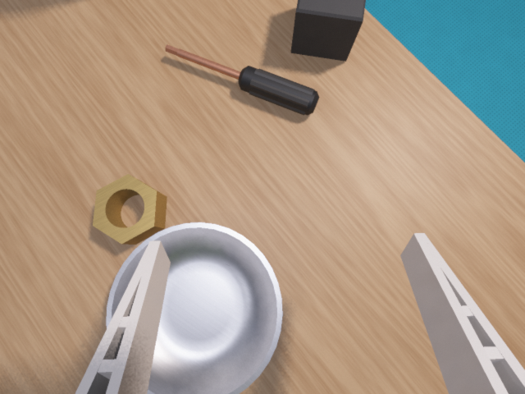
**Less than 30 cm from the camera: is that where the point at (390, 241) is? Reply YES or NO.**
YES.

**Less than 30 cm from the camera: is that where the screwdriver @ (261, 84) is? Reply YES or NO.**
YES.

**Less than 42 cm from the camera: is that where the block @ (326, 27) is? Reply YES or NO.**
YES.

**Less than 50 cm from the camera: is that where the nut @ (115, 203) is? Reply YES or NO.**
YES.

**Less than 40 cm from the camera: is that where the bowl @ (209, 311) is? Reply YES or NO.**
YES.

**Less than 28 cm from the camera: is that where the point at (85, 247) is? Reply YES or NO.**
YES.

